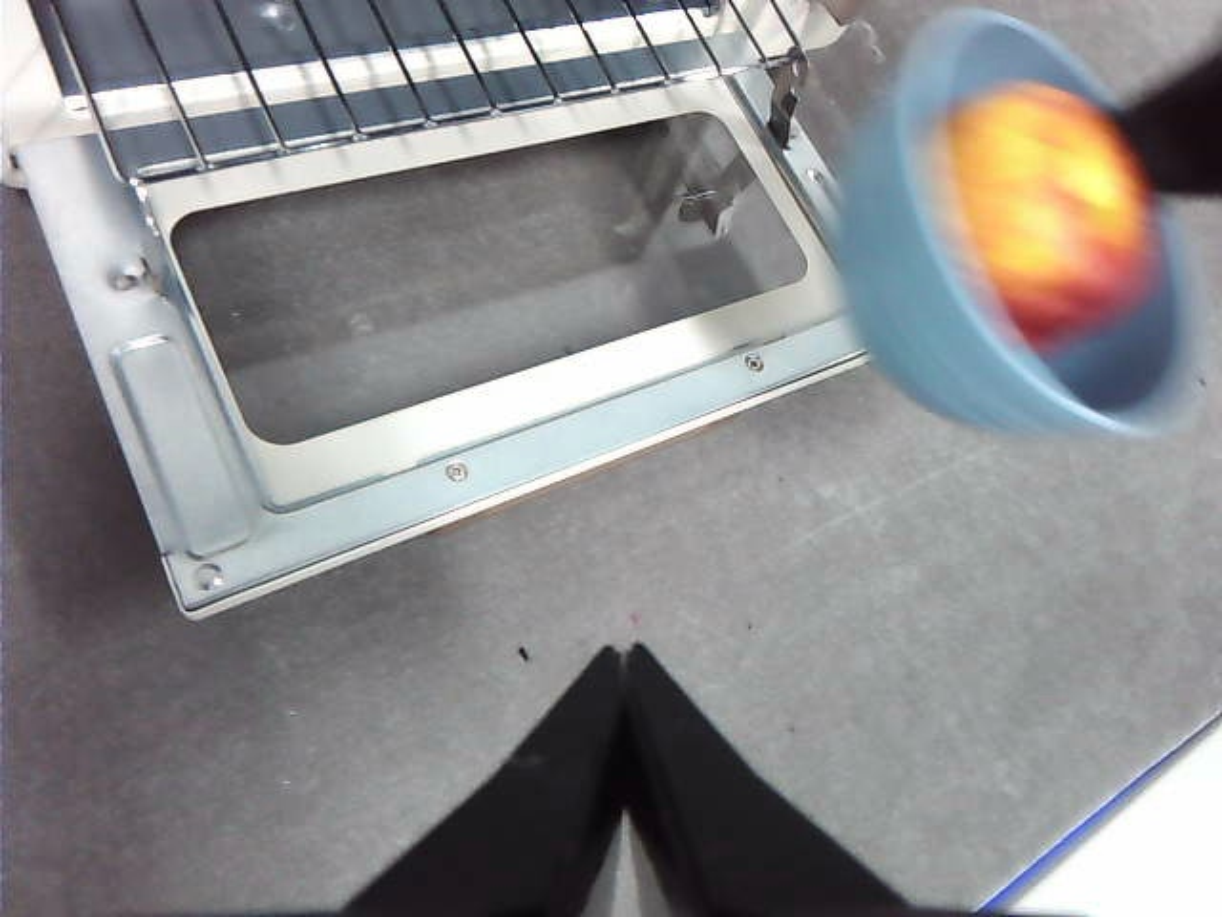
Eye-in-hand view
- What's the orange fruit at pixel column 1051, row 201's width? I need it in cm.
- 6 cm
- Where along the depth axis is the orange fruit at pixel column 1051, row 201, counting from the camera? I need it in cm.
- 24 cm
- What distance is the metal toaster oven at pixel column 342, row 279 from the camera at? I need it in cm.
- 34 cm
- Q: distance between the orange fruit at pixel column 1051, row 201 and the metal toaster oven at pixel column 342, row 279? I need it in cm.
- 25 cm
